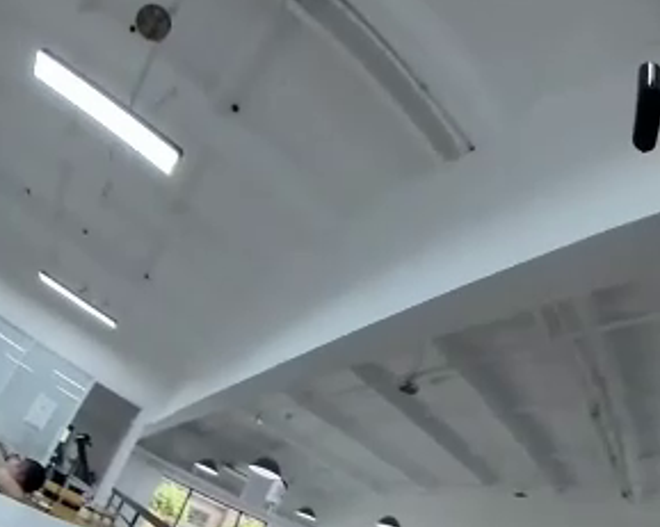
Is it the case that pixel (560, 393) is closer to the camera than pixel (323, 133)?
a) Yes
b) No
=> b) No
From the camera's point of view, is pixel (234, 263) or pixel (245, 393) farther away?
a) pixel (234, 263)
b) pixel (245, 393)
=> a) pixel (234, 263)
Estimate the true distance between pixel (359, 167) and pixel (234, 263).
a) 10.3 ft
b) 6.2 ft
c) 3.7 ft
=> b) 6.2 ft
Pixel (560, 523) or pixel (508, 160), farther from camera?
a) pixel (560, 523)
b) pixel (508, 160)
=> a) pixel (560, 523)
What depth would a depth sensor at the camera report for pixel (359, 167)?
a) 4.3 ft
b) 9.1 ft
c) 19.1 ft
=> b) 9.1 ft
Quick check: how far is pixel (560, 393) from pixel (560, 523)?
a) 10.3 ft
b) 6.5 ft
=> a) 10.3 ft
What's the as-the-crow-flies distance from pixel (245, 393) to pixel (323, 133)?
a) 6.7 ft
b) 20.3 ft
c) 9.7 ft
d) 14.0 ft
=> a) 6.7 ft
